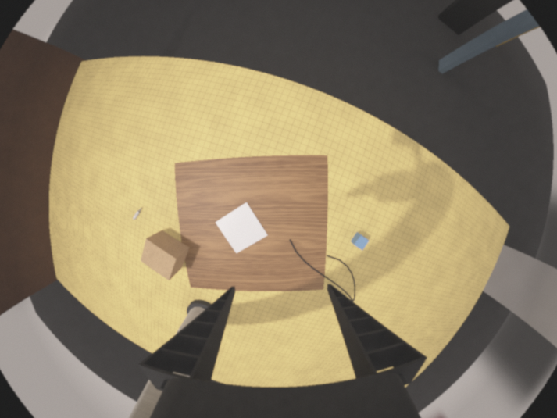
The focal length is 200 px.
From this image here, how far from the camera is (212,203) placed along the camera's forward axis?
1.372ft

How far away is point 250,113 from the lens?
38.4 cm

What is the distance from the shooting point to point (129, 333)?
1.673 feet

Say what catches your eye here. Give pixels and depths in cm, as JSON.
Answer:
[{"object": "tile", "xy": [241, 228], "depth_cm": 42.5}, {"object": "block", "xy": [359, 241], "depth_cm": 40.2}, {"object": "plug", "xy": [137, 213], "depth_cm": 41.6}, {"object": "box", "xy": [164, 254], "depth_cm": 36.6}]

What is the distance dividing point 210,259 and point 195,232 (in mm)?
72

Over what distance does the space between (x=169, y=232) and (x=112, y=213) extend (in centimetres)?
21.3

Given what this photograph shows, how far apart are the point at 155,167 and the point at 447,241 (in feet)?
2.65

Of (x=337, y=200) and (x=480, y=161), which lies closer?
(x=337, y=200)

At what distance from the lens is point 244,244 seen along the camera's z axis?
1.414 ft

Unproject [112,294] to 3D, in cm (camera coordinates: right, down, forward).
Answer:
(-58.2, 30.1, 47.8)

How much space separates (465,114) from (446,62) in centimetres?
43.4

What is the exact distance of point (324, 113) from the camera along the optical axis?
1.253 ft

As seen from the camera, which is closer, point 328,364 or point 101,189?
point 101,189

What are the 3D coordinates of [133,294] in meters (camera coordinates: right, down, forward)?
(-0.460, 0.272, 0.472)

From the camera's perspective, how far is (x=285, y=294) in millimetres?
455

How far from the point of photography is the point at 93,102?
14.44 inches

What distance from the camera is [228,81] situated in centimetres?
37.0

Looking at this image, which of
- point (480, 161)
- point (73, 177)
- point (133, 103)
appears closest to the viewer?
point (133, 103)
